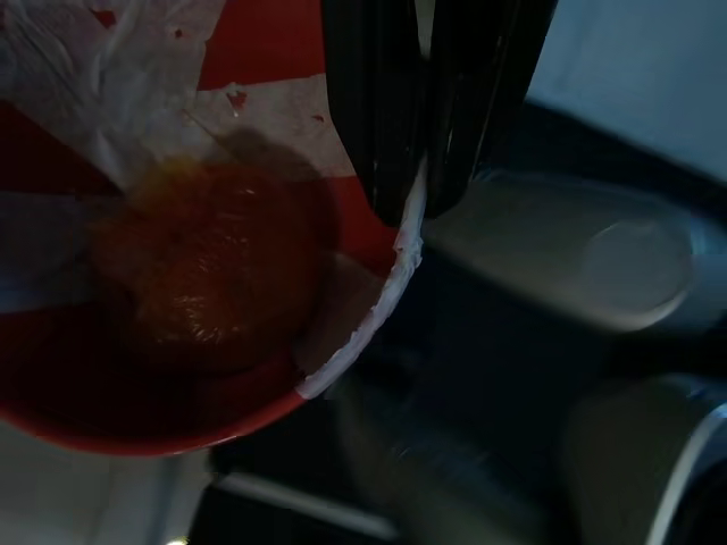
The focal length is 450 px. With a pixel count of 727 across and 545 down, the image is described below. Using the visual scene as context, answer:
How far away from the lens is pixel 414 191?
8.2 cm

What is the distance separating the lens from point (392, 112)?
70mm

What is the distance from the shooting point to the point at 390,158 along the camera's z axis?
7.8 centimetres

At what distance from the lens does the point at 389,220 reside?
0.303 feet

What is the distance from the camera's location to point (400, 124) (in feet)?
0.235

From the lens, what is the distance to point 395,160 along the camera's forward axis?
0.078 m

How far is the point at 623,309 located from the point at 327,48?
20.5 centimetres

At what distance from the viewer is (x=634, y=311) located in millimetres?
215

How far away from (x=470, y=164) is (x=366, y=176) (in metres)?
0.019

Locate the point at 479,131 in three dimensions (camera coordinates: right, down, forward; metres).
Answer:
(0.019, -0.024, 0.073)

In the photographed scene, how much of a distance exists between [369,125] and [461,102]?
0.57 inches

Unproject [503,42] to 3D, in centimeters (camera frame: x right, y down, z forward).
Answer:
(1.9, -3.3, 6.2)

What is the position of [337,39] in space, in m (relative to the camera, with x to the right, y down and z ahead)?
(-0.004, -0.035, 0.064)

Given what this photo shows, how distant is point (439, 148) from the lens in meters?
0.076

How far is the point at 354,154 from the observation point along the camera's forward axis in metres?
0.079
